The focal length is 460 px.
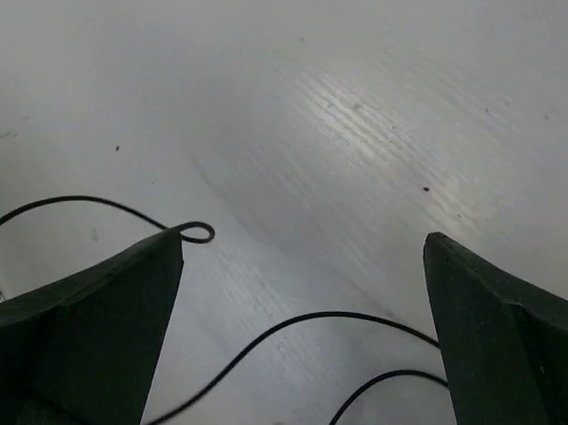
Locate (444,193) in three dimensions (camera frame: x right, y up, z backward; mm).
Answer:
(77, 9, -213)

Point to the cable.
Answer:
(321, 314)

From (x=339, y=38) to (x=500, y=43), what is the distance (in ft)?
0.279

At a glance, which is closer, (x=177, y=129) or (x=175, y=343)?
(x=175, y=343)

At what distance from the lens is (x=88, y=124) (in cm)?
31.8

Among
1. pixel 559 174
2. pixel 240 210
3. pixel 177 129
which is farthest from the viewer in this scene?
pixel 177 129

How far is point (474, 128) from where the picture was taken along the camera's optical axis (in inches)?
8.29

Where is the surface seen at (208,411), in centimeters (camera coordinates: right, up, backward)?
(-3.9, -10.5, -25.0)

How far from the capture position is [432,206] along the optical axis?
0.215m

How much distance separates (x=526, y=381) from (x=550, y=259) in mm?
138

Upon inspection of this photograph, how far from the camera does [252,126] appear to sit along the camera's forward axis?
26.3 centimetres

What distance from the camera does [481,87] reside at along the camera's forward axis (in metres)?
0.212

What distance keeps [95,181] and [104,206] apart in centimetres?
1.9

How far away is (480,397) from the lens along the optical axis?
9.7 cm

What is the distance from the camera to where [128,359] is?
114 millimetres

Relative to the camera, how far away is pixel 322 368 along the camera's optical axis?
22.7cm

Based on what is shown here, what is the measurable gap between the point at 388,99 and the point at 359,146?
1.12 inches

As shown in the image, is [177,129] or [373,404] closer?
[373,404]
